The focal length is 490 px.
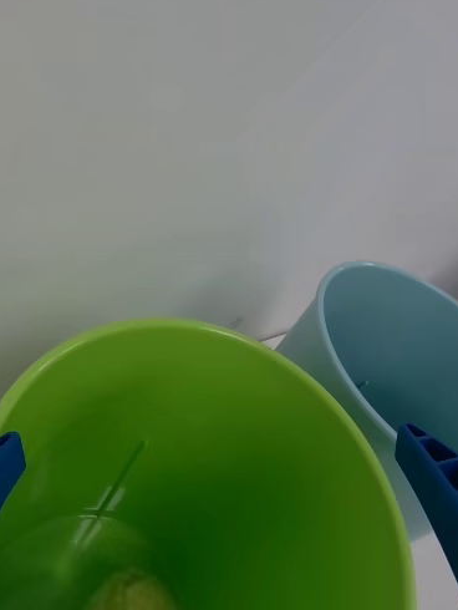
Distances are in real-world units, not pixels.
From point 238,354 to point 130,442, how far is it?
0.301ft

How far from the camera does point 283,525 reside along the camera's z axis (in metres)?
0.251

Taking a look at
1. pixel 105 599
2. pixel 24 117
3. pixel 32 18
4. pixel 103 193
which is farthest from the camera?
pixel 105 599

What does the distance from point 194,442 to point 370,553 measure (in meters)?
0.111

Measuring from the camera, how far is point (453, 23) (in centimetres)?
32.6

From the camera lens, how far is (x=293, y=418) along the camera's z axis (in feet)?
0.788

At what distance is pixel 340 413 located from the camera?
0.735 ft

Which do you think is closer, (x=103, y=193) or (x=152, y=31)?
(x=152, y=31)

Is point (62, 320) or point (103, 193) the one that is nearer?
point (103, 193)

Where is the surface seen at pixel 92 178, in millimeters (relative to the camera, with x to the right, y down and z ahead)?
(-70, -65, 248)

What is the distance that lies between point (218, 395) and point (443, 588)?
35.8 centimetres

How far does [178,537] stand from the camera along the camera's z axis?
1.019 feet

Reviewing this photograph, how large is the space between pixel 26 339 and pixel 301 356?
0.178 metres

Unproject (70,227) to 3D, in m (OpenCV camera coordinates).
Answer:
(-0.086, -0.042, 0.263)

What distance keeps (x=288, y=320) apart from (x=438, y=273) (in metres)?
0.369

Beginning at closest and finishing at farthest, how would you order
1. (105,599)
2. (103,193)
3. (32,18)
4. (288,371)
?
1. (32,18)
2. (288,371)
3. (103,193)
4. (105,599)

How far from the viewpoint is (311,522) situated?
0.772 ft

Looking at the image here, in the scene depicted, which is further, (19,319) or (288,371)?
(19,319)

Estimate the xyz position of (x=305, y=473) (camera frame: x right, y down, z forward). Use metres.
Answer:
(0.037, 0.083, 0.241)

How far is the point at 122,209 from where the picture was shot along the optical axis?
0.277 metres

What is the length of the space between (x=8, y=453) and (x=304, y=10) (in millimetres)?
243

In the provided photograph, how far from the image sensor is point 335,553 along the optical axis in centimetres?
21.7

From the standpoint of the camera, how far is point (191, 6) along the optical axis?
20.9 cm
